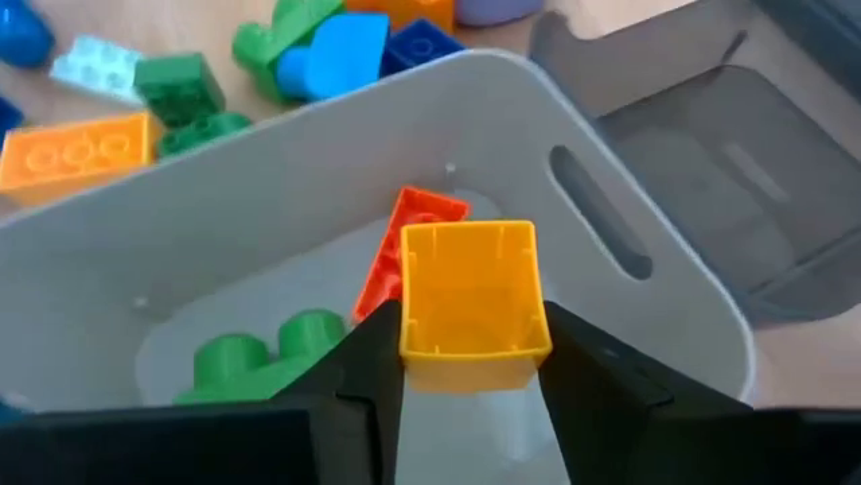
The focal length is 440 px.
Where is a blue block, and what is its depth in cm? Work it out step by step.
Position in the image: (324, 69)
Opposite edges: (280, 57), (381, 57)
Size in the image = 381 - 280 = 101 px
True size ≈ 5.3 cm
Distance from the camera = focal length * true size / size in the image = 440 * 5.3 / 101 = 23.1 cm
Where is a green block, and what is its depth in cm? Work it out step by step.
Position in the image: (213, 127)
Opposite edges: (157, 148), (243, 115)
Size in the image = sqrt((243 - 157)^2 + (148 - 115)^2) = 92 px
True size ≈ 4.3 cm
Distance from the camera = focal length * true size / size in the image = 440 * 4.3 / 92 = 20.6 cm
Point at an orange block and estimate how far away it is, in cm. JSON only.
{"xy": [63, 159], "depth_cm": 20.3}
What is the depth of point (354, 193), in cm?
18.8
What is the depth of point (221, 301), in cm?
19.6
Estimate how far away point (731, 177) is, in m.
0.232
